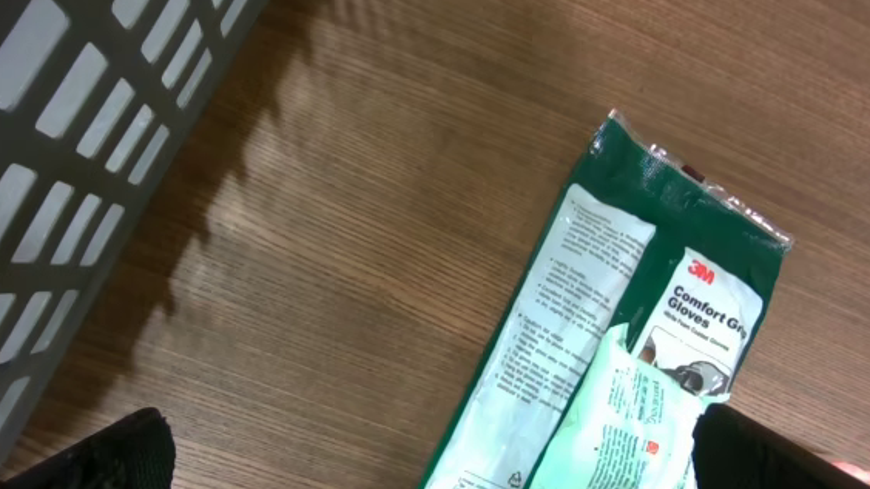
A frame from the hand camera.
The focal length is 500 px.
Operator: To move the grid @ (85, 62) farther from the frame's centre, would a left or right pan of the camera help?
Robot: Right
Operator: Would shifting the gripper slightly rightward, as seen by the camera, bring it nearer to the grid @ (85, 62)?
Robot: No
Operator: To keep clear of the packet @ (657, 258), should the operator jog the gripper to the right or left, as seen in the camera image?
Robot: Left
